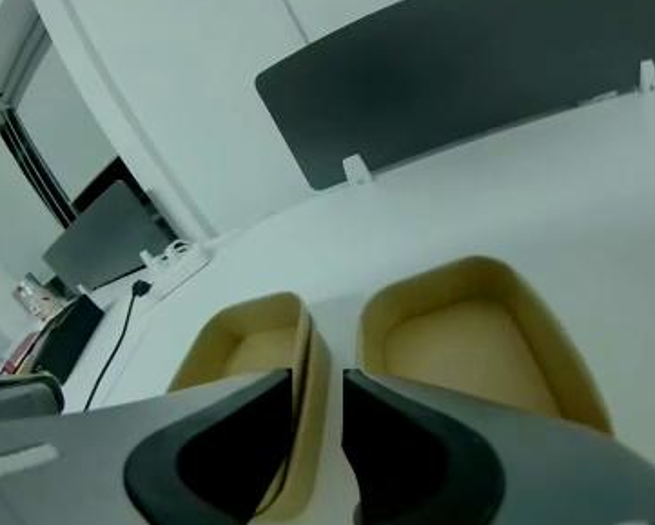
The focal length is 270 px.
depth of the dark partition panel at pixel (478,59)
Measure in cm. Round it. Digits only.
32
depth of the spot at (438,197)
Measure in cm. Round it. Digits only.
35
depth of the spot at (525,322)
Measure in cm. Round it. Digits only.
16
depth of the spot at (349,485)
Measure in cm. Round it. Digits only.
15
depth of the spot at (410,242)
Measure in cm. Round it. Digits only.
31
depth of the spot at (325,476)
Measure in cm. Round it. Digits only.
16
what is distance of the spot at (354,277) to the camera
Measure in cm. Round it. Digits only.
31
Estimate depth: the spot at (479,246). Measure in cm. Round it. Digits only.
25
